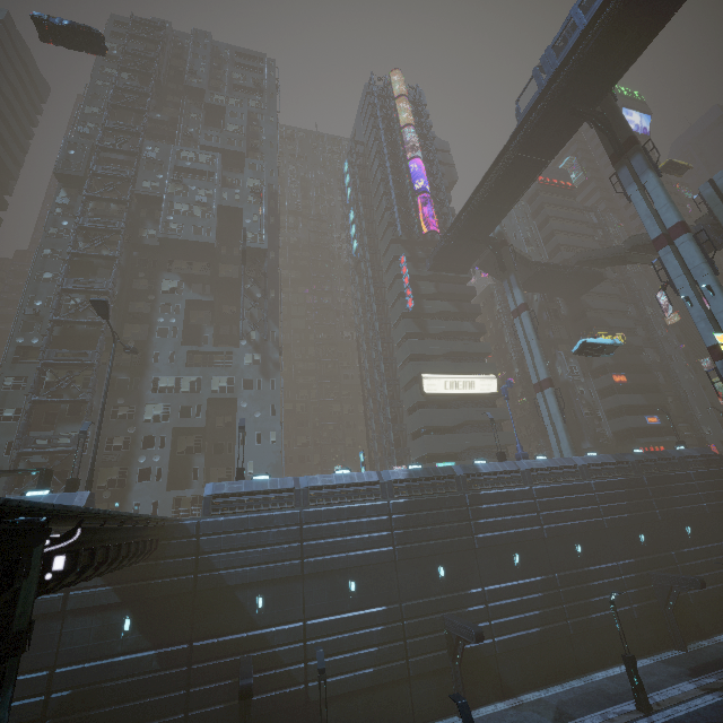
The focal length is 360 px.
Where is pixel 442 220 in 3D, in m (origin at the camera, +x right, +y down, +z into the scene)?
(12.42, -21.63, 55.59)

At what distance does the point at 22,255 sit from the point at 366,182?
65.6 meters

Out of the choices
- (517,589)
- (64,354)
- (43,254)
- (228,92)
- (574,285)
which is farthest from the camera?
(228,92)

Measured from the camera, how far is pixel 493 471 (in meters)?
28.5

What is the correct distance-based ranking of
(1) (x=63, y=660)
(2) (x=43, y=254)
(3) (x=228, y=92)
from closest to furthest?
(1) (x=63, y=660)
(2) (x=43, y=254)
(3) (x=228, y=92)

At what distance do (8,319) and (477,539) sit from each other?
81.0 m

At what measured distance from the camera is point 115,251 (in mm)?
40219

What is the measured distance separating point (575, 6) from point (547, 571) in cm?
4224

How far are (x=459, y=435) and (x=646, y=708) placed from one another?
2470 cm

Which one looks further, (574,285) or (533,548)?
(574,285)

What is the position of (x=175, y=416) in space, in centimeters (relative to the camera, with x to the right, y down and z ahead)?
(-1873, 552, 3644)

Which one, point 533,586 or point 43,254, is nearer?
point 533,586

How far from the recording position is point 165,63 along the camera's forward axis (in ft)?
181

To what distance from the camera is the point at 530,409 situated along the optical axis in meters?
53.5

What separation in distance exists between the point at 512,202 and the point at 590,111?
406 inches

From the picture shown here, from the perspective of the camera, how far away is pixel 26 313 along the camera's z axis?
36031 mm

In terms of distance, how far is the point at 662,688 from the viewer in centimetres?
2156

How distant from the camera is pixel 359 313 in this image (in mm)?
56781

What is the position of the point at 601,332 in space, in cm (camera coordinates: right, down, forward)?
(3457, -415, 5206)

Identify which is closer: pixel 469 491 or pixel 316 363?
pixel 469 491

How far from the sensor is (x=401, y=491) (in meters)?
25.9

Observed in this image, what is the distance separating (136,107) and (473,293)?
5152cm

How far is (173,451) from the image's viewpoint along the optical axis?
36.5 metres
